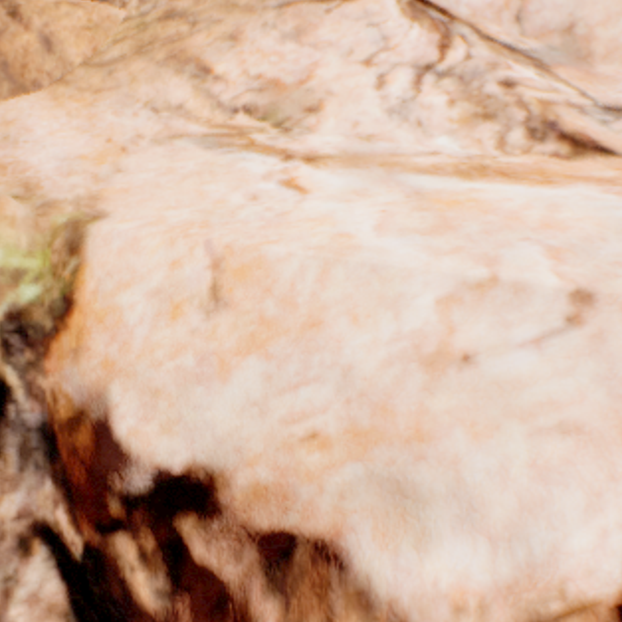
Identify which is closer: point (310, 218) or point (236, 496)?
point (236, 496)

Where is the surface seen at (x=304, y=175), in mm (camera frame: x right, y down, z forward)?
(-110, -1168, 5695)

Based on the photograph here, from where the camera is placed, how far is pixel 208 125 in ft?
21.8

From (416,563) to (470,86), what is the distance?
15.0ft

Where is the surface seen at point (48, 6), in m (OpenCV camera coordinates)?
(-3.48, -3.99, 8.09)

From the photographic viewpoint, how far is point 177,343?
4.49m

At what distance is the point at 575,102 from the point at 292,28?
3.12 m

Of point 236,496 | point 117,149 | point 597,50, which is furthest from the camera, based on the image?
point 597,50

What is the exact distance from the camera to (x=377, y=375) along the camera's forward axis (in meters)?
3.93

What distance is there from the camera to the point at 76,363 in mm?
4784

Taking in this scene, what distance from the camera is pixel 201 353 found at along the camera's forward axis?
4391 mm

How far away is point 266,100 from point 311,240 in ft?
9.67

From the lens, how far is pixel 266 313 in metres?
4.30

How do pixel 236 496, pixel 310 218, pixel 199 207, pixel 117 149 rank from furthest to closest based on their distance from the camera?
1. pixel 117 149
2. pixel 199 207
3. pixel 310 218
4. pixel 236 496

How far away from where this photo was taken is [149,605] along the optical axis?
399 centimetres

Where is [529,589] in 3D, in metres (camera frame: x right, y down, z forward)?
(0.98, 1.30, 3.11)

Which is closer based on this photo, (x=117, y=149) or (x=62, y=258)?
(x=62, y=258)

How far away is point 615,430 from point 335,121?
13.4 feet

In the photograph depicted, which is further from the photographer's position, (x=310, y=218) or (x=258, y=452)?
(x=310, y=218)

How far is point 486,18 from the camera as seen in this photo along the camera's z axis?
753 cm

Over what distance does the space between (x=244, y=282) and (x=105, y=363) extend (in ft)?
4.18

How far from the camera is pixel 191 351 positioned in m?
4.42

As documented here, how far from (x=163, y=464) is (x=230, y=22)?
229 inches
